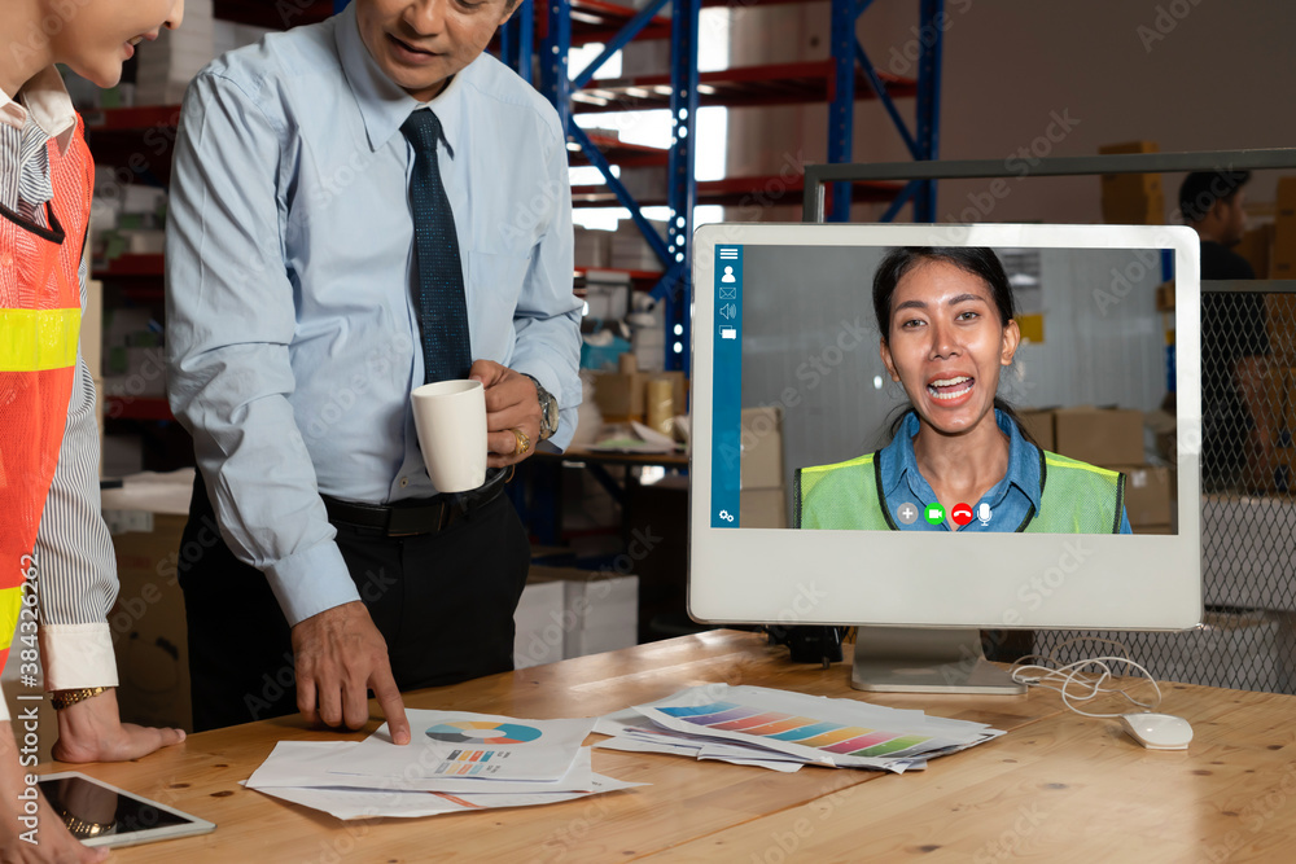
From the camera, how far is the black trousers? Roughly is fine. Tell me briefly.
Seen from the camera, the black trousers lies at a depth of 2.1 meters.
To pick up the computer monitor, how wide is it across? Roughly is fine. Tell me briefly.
Measured across, the computer monitor comes to 0.5 meters.
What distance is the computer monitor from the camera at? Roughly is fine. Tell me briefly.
Seen from the camera, the computer monitor lies at a depth of 2.0 meters.
